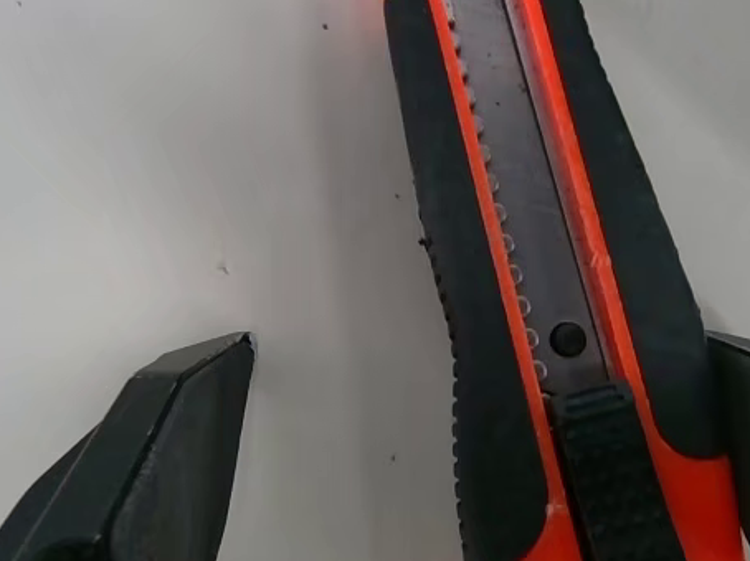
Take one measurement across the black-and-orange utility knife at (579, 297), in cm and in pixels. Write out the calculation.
True size ~ 3.2 cm
Edge pixels: (448, 317), (687, 282)
Size in pixels = sqrt((687 - 448)**2 + (317 - 282)**2) = 242 px
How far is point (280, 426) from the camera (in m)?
0.10
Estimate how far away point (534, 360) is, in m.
0.09
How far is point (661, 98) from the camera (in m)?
0.11
